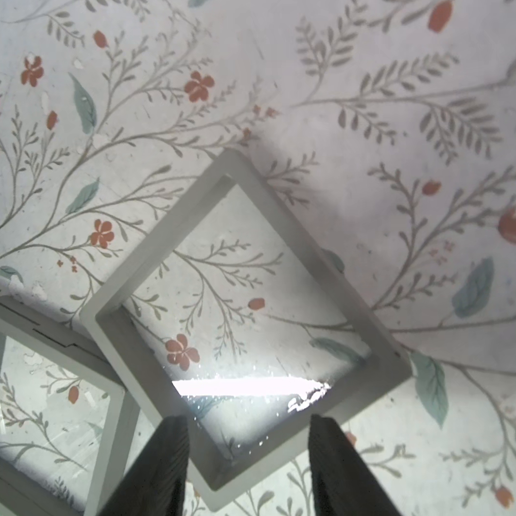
Question: Work out how far left or right the grey brooch box at (223, 477) is from the claw.
Answer: left by 12 millimetres

Question: Looking at the wrist camera feed, what's the up/down separation between the grey brooch box at (223, 477) and the gripper's pointing line?
Answer: down by 71 millimetres

